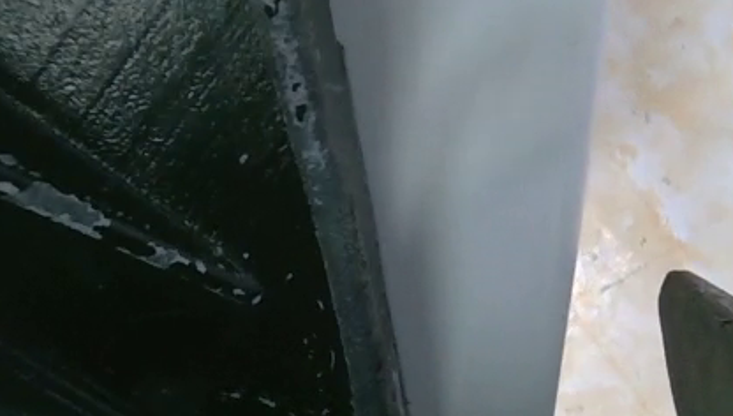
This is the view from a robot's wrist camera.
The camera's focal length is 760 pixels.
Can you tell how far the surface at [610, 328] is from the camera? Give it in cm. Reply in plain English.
The surface at [610, 328] sits 26.0 cm from the camera.
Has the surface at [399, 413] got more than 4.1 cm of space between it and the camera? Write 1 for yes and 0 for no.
1
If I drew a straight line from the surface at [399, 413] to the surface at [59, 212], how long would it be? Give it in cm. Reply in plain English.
The actual distance between the surface at [399, 413] and the surface at [59, 212] is close to 3.7 cm.
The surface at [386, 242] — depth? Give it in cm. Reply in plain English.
In camera coordinates, the surface at [386, 242] has a depth of 7.9 cm.
